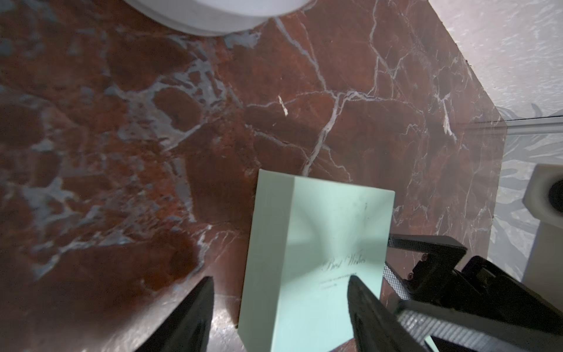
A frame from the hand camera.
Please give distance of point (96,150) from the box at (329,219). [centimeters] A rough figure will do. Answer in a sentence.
As the crow flies, point (96,150) to the box at (329,219) is 11 cm.
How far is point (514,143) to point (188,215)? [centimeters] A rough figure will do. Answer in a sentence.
The real-world distance between point (514,143) and point (188,215) is approximately 85 cm.
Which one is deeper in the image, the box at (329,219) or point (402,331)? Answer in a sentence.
In terms of distance to the camera, between point (402,331) and the box at (329,219) the larger belongs to the box at (329,219).
